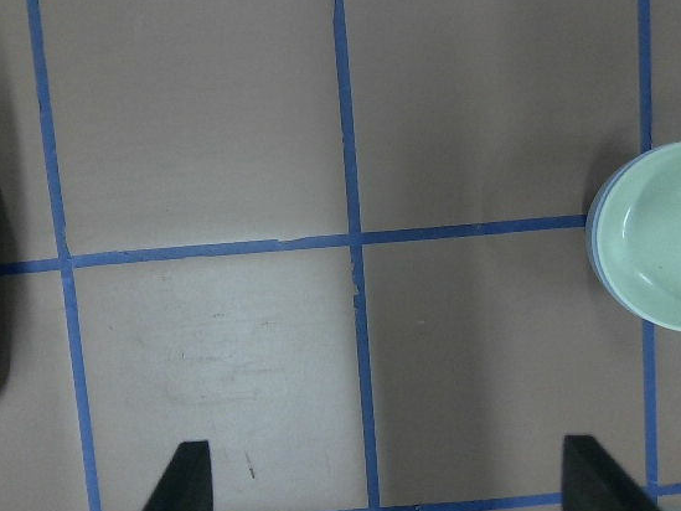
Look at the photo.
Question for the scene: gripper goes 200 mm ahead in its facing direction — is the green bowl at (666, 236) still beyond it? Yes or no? yes
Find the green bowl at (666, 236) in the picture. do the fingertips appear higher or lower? In the picture, the fingertips appear lower than the green bowl at (666, 236).
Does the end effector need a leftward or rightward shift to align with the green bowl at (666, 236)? The green bowl at (666, 236)? right.
